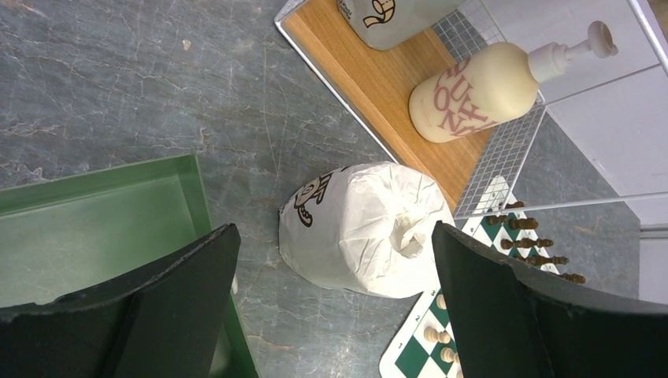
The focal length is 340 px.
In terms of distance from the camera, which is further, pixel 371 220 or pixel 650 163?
pixel 650 163

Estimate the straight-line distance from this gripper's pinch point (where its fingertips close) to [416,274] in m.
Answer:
0.118

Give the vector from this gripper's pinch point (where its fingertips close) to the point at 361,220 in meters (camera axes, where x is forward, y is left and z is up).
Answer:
(0.077, -0.017, -0.002)

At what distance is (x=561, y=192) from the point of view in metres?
0.608

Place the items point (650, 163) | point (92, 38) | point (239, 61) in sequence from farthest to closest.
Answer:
point (650, 163) > point (239, 61) > point (92, 38)

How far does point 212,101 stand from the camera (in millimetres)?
294

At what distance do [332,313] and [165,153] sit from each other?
205 mm

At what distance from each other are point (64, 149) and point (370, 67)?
0.291m

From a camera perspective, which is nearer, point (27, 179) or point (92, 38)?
point (27, 179)

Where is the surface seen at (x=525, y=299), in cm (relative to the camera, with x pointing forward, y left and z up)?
(7.6, -4.2, -2.5)

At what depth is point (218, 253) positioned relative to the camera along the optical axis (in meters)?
0.123

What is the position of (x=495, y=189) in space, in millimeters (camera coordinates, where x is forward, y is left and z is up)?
(401, -184, 0)

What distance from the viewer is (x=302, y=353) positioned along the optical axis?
30.4 centimetres

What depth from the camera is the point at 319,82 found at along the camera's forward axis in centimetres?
35.7

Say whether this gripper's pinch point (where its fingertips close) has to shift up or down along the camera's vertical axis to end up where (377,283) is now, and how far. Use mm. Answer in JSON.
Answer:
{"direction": "down", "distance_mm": 44}

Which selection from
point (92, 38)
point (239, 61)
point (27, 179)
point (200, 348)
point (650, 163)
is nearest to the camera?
point (200, 348)

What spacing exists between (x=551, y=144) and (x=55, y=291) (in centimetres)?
70.7

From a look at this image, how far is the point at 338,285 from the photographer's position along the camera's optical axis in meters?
0.255

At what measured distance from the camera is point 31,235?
8.50 inches

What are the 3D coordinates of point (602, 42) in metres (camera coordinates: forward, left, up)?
(0.266, -0.208, 0.116)

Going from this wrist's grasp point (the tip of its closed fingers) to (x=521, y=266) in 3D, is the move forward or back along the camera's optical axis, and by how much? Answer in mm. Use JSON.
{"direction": "back", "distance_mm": 55}

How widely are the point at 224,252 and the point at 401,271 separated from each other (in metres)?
0.142

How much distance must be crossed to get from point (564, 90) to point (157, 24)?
0.613m

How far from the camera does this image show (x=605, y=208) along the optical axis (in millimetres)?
701

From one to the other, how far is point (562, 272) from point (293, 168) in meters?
0.511

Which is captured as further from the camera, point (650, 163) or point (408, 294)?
point (650, 163)

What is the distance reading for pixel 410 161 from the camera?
395mm
